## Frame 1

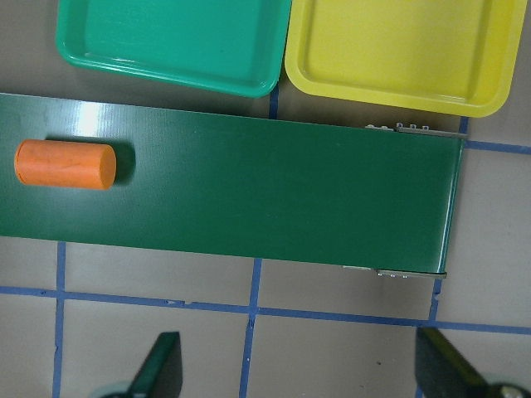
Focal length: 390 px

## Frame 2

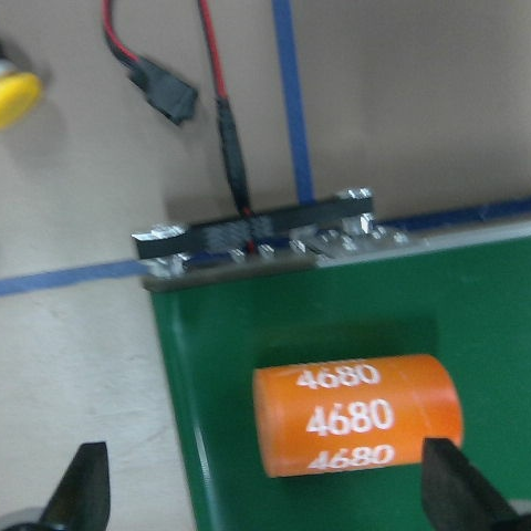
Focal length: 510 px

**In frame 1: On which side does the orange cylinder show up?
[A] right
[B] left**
[B]

